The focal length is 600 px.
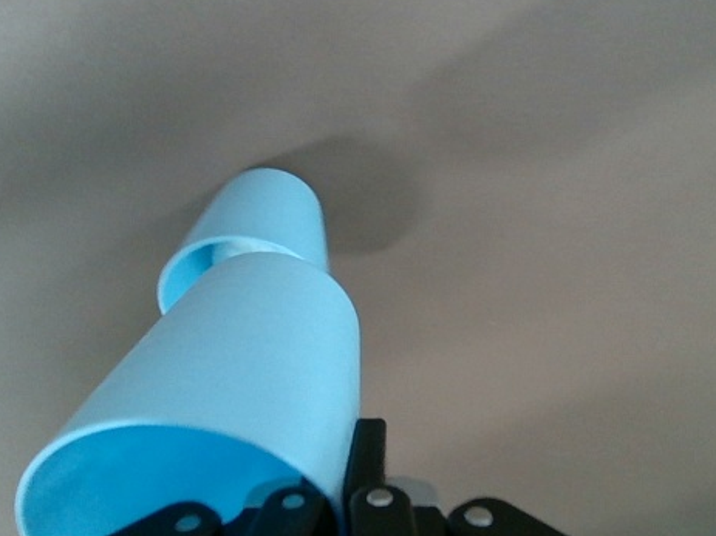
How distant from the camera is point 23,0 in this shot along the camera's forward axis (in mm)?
267

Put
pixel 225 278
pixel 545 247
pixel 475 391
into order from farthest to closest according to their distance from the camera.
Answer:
pixel 475 391 → pixel 545 247 → pixel 225 278

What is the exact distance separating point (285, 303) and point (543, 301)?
246 millimetres

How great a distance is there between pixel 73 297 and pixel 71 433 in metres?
0.266

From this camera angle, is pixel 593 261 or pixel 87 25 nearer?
pixel 87 25

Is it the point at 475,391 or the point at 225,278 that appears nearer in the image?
the point at 225,278

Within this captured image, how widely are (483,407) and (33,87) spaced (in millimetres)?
341

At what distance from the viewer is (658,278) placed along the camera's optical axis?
0.358 metres

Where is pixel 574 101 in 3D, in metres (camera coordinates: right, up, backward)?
(0.109, 0.084, -0.291)

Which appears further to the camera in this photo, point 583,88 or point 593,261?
point 593,261

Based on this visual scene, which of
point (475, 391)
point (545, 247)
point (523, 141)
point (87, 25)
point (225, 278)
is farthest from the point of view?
point (475, 391)

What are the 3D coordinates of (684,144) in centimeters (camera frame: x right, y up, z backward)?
(17.3, 6.5, -30.3)

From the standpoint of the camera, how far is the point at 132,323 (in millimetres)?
380

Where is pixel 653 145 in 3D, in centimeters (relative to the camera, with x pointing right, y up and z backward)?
(15.7, 6.5, -30.4)

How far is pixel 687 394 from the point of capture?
1.381 ft

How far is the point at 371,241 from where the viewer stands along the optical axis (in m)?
0.346

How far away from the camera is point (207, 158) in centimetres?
31.5

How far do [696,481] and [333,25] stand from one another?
46.1 cm

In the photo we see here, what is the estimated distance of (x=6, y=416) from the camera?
42.9cm

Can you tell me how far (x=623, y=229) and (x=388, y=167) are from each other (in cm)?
14.2

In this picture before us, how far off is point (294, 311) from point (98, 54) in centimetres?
19.2

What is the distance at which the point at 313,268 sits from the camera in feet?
0.628

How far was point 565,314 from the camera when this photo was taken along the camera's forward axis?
14.87 inches
